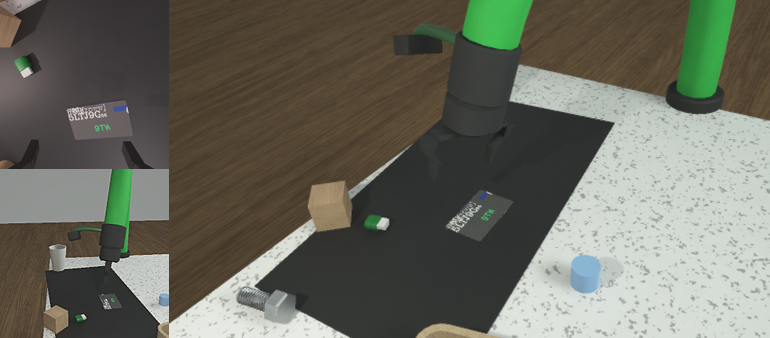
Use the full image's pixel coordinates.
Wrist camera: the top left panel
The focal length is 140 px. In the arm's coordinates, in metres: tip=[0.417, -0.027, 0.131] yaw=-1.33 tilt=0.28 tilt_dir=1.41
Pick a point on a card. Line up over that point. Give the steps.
Card: pixel (100, 120)
Going straight down, the gripper lands at: (90, 112)
Error right in the image ≈ 0.016 m
Error up in the image ≈ -0.011 m
Image right, in the arm's axes = (cos(yaw), sin(yaw)) = (cos(-1.33), sin(-1.33)) = (0.238, -0.971)
Image up, in the arm's axes = (-sin(yaw), cos(yaw)) = (0.971, 0.238)
Move = error right × image right + error up × image up = 0.016 × (0.238, -0.971) + (-0.011) × (0.971, 0.238) = (-0.007, -0.018) m
Goal = tip + move = (0.417, -0.027) + (-0.007, -0.018) = (0.410, -0.045) m
Distance to move = √((-0.007)² + (-0.018)²) = 0.019 m
Lined up before the move (within 0.02 m)? 0.019 < 0.02, so yes
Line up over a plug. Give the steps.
Plug: pixel (23, 66)
Going straight down, the gripper lands at: (90, 112)
Error right in the image ≈ -0.096 m
Error up in the image ≈ 0.064 m
Image right, in the arm's axes = (cos(yaw), sin(yaw)) = (cos(-1.33), sin(-1.33)) = (0.238, -0.971)
Image up, in the arm's axes = (-sin(yaw), cos(yaw)) = (0.971, 0.238)
Move = error right × image right + error up × image up = -0.096 × (0.238, -0.971) + 0.064 × (0.971, 0.238) = (0.039, 0.108) m
Goal = tip + move = (0.417, -0.027) + (0.039, 0.108) = (0.456, 0.081) m
Distance to move = √(0.039² + 0.108²) = 0.115 m
Lined up before the move (within 0.02 m)? 0.115 ≥ 0.02, so no
